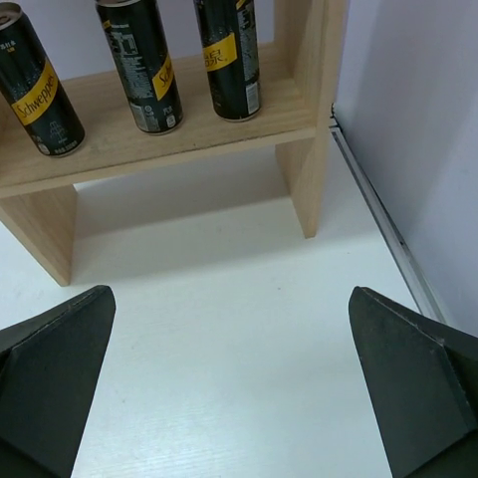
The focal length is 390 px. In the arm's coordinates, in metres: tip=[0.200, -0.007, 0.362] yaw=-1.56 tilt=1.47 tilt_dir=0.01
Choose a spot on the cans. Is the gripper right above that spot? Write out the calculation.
Cans: at (141, 65)
Where the gripper would land: (260, 439)
Error right in the image ≈ -0.091 m
Error up in the image ≈ 0.280 m
Image right, in the arm's axes = (cos(yaw), sin(yaw)) = (cos(-1.56), sin(-1.56)) = (0.011, -1.000)
Image up, in the arm's axes = (-sin(yaw), cos(yaw)) = (1.000, 0.011)
Move = error right * image right + error up * image up = -0.091 * (0.011, -1.000) + 0.280 * (1.000, 0.011) = (0.279, 0.094) m
Goal = tip + move = (0.200, -0.007) + (0.279, 0.094) = (0.479, 0.087) m
Distance to move = sqrt(0.279^2 + 0.094^2) = 0.294 m
Lined up (within 0.02 m)? 0.294 >= 0.02, so no
